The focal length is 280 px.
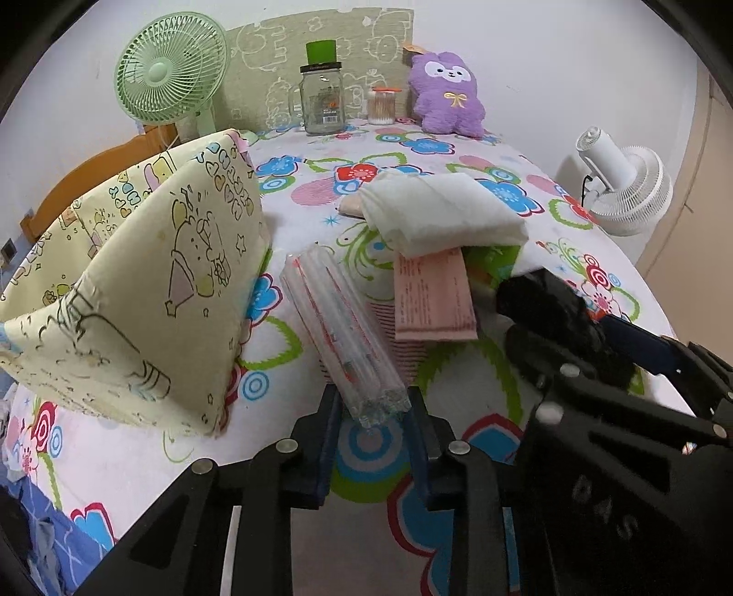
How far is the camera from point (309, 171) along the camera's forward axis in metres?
0.304

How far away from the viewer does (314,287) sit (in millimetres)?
139

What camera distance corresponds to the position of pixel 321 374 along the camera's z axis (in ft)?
0.457

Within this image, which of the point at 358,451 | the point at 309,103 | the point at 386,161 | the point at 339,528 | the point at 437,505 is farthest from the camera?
the point at 309,103

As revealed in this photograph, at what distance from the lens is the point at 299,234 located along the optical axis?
0.216m

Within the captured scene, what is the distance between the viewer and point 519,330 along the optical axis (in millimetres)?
109

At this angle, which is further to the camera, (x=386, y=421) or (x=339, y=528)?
(x=386, y=421)

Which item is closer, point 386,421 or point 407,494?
point 407,494

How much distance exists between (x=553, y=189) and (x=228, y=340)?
0.401 meters

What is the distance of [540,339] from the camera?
0.322 feet

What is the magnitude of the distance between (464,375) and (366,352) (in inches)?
2.13

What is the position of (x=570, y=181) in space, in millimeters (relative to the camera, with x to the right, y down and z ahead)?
(603, -418, 609)

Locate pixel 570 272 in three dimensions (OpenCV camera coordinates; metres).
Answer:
(0.164, -0.039, 0.185)

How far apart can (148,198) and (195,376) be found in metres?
0.073

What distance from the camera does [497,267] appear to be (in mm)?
153

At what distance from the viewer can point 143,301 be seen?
0.225 ft

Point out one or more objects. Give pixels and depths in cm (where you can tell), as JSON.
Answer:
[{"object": "clear plastic packet", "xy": [341, 330]}, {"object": "folded white cloth", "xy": [440, 211], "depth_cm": 13.5}, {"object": "glass jar", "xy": [323, 99]}, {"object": "cotton-swab jar", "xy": [381, 106], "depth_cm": 43.1}, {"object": "purple plush toy", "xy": [447, 94], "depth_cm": 37.1}, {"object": "pink packet", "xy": [433, 298], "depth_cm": 13.7}]

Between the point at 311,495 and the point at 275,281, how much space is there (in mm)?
149
